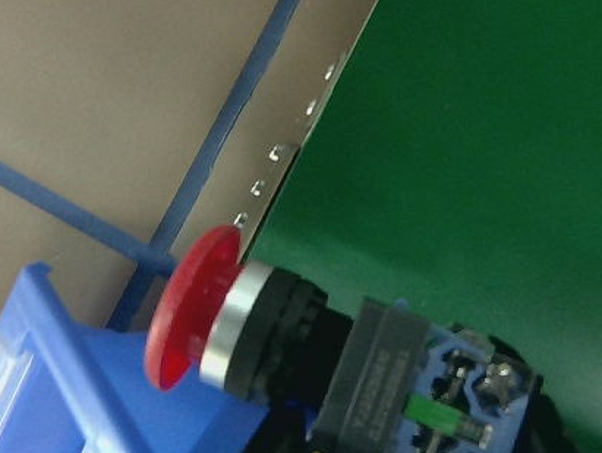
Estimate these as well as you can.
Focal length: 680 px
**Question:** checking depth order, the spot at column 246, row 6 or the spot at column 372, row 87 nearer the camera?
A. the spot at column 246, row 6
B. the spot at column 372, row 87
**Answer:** B. the spot at column 372, row 87

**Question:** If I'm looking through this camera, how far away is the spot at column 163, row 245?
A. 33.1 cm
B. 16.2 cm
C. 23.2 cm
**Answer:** A. 33.1 cm

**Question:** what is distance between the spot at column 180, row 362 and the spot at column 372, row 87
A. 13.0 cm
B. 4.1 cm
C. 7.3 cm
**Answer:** A. 13.0 cm

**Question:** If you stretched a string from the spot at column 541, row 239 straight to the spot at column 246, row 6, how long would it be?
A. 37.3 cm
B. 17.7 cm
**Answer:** B. 17.7 cm

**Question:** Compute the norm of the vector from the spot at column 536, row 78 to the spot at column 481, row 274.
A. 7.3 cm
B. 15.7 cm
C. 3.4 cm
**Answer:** A. 7.3 cm

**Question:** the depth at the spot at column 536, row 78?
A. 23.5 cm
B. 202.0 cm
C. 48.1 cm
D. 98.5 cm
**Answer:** A. 23.5 cm

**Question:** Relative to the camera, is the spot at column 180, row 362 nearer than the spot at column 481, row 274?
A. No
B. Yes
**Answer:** B. Yes

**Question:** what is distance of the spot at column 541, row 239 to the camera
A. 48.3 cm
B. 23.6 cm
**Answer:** B. 23.6 cm

